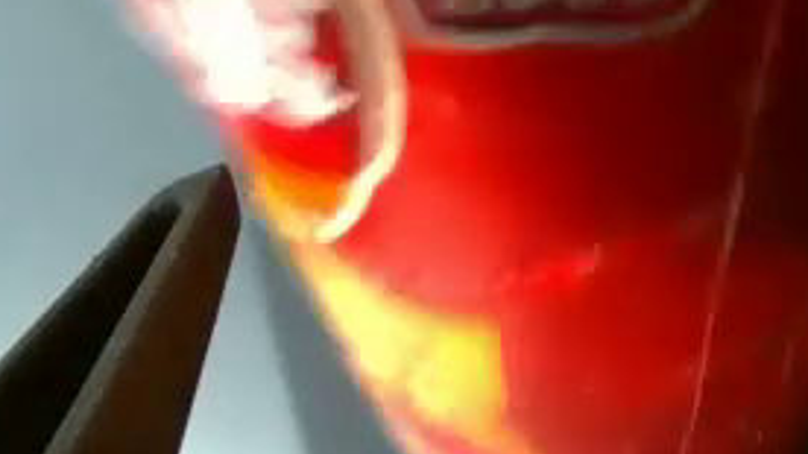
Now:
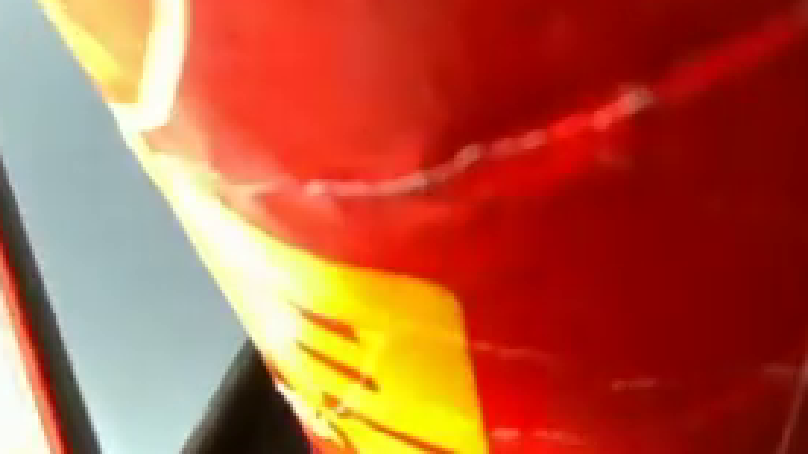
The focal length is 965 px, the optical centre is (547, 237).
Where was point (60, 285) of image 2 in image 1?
out of view
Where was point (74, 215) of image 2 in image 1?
out of view
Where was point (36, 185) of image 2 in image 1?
out of view
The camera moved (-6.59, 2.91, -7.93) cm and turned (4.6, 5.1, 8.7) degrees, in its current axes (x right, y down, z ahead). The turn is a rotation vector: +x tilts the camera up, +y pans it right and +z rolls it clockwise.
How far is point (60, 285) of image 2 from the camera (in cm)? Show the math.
In image 1: out of view, so can't triangulate
Estimated depth ≈ 31.3 cm
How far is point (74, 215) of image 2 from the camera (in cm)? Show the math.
In image 1: out of view, so can't triangulate
Estimated depth ≈ 33.3 cm
